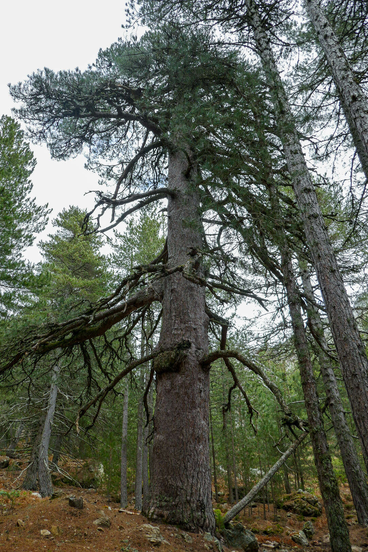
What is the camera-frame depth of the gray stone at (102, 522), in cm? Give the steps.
Opposite edges: (92, 522), (110, 524)
Real span across the line of sight: about 15.3 cm
Span in the image = sqrt((110 - 92)^2 + (524 - 522)^2) = 18 px
Focal length: about 290 px
Distance = focal length * real span / span in the image = 290 * 15.3 / 18 = 246.5 cm
